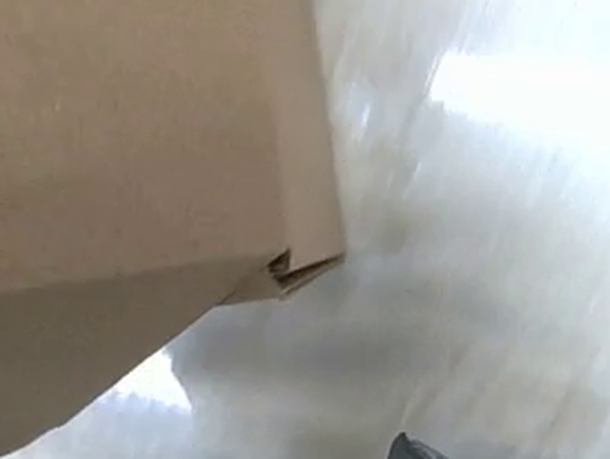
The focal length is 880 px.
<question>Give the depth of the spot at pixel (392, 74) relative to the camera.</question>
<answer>About 7.3 in</answer>
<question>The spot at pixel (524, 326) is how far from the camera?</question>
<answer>About 7.1 in</answer>
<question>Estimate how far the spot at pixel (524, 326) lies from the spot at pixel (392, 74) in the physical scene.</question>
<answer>About 2.2 in</answer>
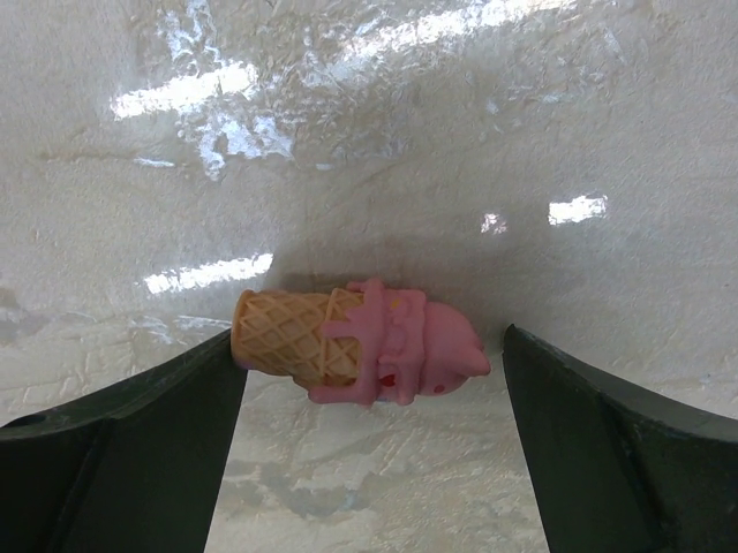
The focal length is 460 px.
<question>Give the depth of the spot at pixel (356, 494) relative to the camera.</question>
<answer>About 7.3 in</answer>
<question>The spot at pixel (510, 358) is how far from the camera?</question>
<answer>About 5.6 in</answer>
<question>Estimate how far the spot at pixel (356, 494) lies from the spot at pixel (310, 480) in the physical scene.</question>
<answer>About 0.8 in</answer>
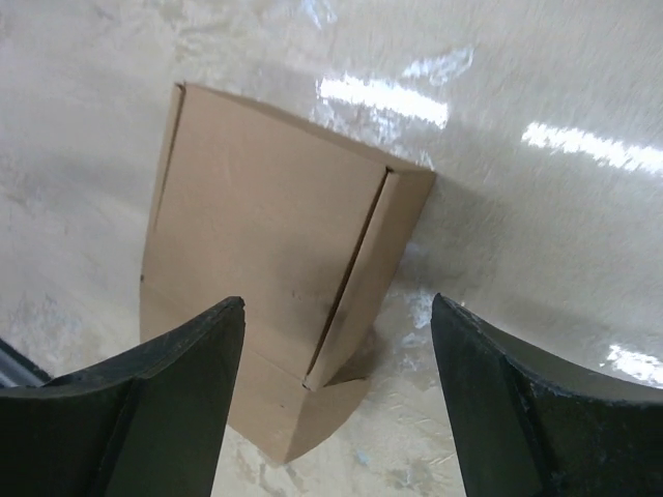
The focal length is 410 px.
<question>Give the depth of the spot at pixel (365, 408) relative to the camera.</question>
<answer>About 9.3 in</answer>
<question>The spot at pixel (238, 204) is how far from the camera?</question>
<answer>About 6.9 in</answer>
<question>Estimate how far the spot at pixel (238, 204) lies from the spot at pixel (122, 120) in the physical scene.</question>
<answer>About 6.9 in</answer>
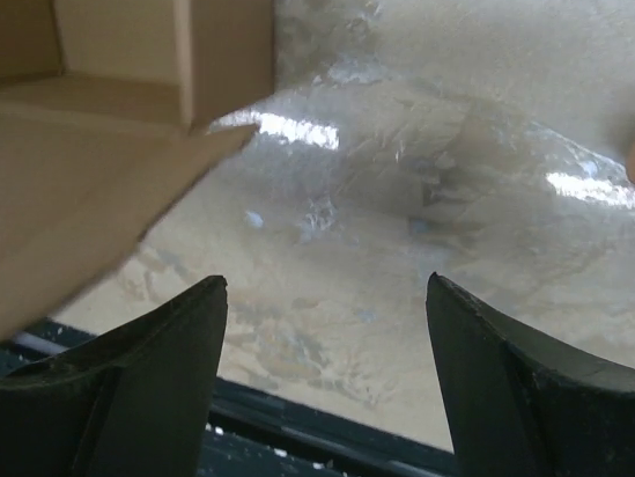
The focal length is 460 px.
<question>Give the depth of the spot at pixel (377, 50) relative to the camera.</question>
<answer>About 6.6 in</answer>
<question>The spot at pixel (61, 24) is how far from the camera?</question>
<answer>About 8.1 in</answer>
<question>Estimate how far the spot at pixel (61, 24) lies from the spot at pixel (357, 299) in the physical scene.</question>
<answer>About 7.3 in</answer>
